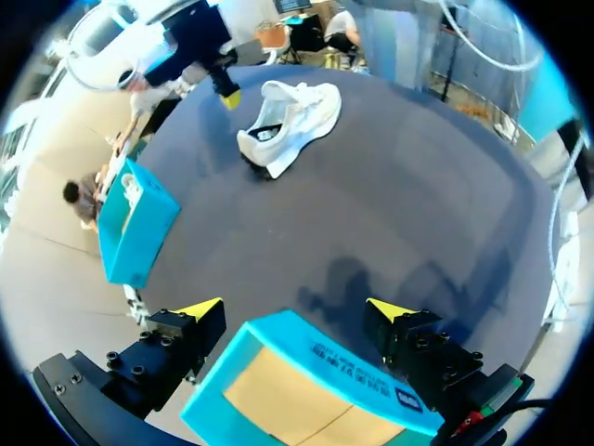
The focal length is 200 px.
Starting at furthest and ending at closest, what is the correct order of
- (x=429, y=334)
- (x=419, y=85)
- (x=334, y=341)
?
(x=419, y=85) → (x=334, y=341) → (x=429, y=334)

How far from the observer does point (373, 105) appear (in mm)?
398

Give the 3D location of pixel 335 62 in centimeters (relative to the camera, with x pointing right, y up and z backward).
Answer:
(46.4, 190.3, -163.8)

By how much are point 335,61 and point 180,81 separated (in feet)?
5.582

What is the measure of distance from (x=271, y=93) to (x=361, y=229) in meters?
0.320

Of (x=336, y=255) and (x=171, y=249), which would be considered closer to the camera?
(x=336, y=255)

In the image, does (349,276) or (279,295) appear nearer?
(349,276)

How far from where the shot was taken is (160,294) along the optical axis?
445mm

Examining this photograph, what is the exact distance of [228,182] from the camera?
461mm

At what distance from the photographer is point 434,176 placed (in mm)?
311

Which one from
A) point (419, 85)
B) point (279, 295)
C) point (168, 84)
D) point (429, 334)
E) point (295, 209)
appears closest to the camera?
point (429, 334)

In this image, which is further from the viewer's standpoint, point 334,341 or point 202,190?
point 202,190

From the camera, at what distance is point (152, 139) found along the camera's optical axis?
2.499 feet

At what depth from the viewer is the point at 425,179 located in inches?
12.45

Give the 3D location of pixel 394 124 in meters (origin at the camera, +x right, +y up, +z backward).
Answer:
(0.230, 0.237, -0.366)

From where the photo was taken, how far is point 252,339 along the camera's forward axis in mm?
240

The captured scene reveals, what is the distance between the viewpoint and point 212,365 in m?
0.341

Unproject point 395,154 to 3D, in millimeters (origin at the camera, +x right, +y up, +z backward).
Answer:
(208, 151, -349)

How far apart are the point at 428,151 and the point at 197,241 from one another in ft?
1.884

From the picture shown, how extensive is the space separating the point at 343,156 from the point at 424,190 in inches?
7.05

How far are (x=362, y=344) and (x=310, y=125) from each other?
0.430 metres

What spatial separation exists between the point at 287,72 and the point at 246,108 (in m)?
0.219

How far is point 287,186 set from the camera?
404mm
